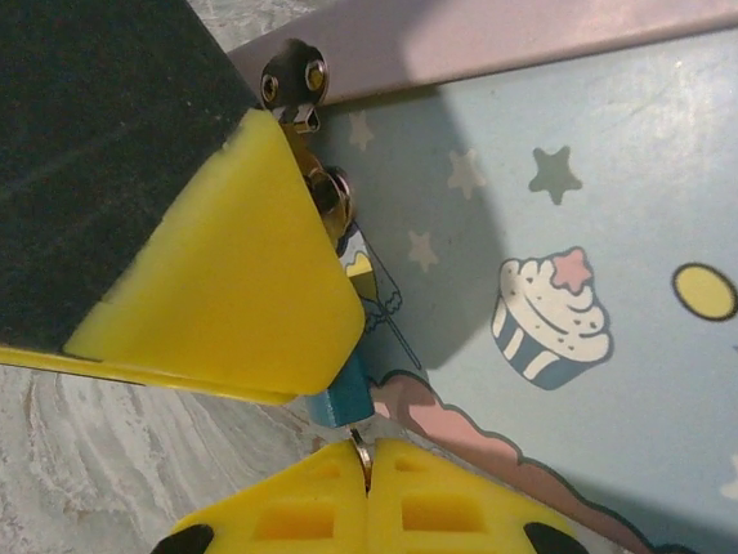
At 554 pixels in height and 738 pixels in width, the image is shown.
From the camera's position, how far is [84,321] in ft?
0.167

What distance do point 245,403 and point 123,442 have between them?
4.9cm

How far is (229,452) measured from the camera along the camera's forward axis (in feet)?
0.607

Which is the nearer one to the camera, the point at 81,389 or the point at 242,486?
the point at 242,486

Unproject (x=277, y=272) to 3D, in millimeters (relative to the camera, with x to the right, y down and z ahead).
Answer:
(-12, -1, 67)

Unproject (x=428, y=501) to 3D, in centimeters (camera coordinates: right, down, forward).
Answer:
(0.9, 3.2, 7.2)

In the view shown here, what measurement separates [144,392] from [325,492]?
0.531ft

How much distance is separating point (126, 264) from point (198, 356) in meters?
0.014

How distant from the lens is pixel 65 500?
0.591ft

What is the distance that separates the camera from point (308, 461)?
8.3cm

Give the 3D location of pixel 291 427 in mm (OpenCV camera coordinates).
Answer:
(-29, 57, 189)

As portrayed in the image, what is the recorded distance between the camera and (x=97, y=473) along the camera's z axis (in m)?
0.186

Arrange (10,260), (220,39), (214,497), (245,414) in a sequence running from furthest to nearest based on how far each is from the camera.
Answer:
(220,39)
(245,414)
(214,497)
(10,260)

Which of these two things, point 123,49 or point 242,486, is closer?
point 123,49

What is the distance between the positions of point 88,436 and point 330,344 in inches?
6.61

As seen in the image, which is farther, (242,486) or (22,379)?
(22,379)

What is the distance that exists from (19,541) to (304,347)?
0.171 m

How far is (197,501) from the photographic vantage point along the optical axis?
17.4 cm

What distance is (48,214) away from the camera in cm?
5.0

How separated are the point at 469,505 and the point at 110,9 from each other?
0.249ft

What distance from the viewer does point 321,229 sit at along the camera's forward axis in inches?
2.79

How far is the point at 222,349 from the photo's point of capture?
2.46 inches

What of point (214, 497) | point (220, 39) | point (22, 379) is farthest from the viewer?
point (220, 39)
